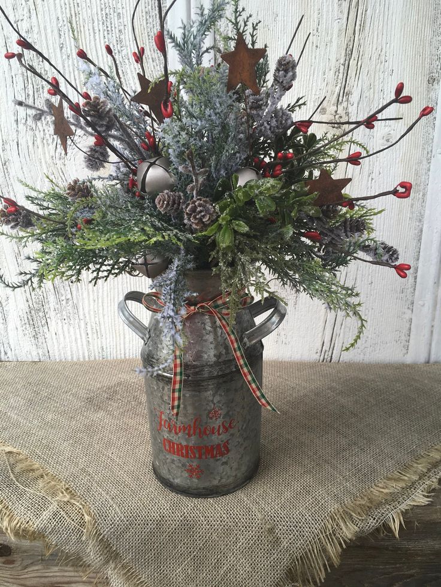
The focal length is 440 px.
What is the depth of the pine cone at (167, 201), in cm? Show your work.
Edges: (154, 201), (183, 201)
Real size: about 3.9 cm
Apparent size = 183 - 154 = 29 px
Depth = focal length * real size / apparent size = 440 * 3.9 / 29 = 59.2 cm
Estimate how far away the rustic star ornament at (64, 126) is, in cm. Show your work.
Edges: (52, 108), (67, 152)
Real size: about 6.9 cm
Apparent size = sqrt((67 - 52)^2 + (152 - 108)^2) = 46 px
Depth = focal length * real size / apparent size = 440 * 6.9 / 46 = 66.0 cm
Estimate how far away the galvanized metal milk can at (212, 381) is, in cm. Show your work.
Edges: (201, 311), (201, 496)
Real size: about 32.0 cm
Apparent size = 496 - 311 = 185 px
Depth = focal length * real size / apparent size = 440 * 32.0 / 185 = 76.1 cm
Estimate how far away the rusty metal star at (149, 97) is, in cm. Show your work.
Edges: (164, 79), (155, 117)
Real size: about 5.7 cm
Apparent size = sqrt((164 - 155)^2 + (117 - 79)^2) = 39 px
Depth = focal length * real size / apparent size = 440 * 5.7 / 39 = 64.3 cm
